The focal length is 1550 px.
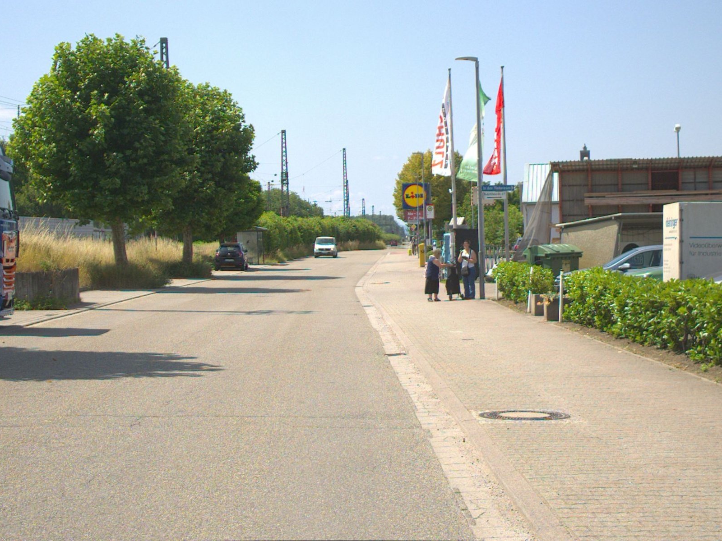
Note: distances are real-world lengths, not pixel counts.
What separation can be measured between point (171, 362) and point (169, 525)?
11552 millimetres

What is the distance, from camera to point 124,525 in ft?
27.9

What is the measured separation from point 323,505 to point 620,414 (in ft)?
17.0

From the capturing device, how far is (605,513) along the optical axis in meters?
8.59

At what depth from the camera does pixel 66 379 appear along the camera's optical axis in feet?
57.9

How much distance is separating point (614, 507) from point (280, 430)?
454cm

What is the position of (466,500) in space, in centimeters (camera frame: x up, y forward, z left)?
(-139, 945, -64)

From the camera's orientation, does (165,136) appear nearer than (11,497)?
No

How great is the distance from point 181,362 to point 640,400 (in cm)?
726

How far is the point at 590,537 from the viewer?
25.9ft

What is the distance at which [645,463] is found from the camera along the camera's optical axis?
34.8 feet

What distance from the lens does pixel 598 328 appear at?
26879 mm

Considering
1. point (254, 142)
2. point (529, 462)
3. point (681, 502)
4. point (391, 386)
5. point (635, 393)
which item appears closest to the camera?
point (681, 502)

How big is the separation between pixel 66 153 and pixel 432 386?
130ft

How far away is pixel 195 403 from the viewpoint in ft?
49.1

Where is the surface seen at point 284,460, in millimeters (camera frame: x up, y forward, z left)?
(-1354, 11058, 544)

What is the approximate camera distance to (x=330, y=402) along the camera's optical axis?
49.7ft

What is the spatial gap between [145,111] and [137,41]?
2824 millimetres

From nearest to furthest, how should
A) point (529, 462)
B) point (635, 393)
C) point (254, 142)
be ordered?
point (529, 462)
point (635, 393)
point (254, 142)

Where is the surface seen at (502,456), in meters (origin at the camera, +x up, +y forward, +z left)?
(-1.31, 11.01, -1.00)

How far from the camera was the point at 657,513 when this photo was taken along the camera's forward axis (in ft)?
28.2

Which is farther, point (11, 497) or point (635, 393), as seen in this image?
point (635, 393)

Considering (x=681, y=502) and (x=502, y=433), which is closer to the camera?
(x=681, y=502)
